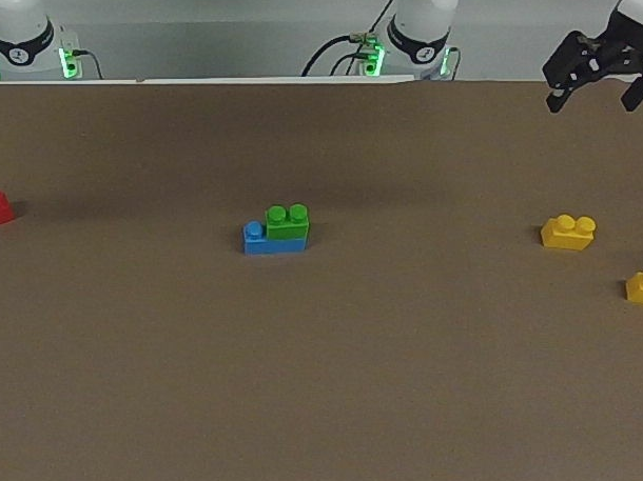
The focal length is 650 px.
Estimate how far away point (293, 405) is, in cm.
88.3
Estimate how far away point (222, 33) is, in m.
1.948
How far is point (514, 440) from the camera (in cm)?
85.9
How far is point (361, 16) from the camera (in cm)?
191.2
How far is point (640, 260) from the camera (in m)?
1.029
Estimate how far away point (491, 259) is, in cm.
101.9
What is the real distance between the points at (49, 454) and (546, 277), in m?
0.775
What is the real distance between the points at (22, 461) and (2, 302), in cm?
23.9
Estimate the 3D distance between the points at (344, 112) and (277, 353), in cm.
50.1
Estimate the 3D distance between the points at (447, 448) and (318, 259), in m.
0.325
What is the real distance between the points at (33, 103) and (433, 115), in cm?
74.5
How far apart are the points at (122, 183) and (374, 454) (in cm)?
57.8
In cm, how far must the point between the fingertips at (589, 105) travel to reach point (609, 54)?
9.5
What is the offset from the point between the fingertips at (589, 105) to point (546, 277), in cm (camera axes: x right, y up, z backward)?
7.6, -22.6, -25.6
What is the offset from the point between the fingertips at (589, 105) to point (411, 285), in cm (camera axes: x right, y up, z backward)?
-13.5, -23.8, -24.8
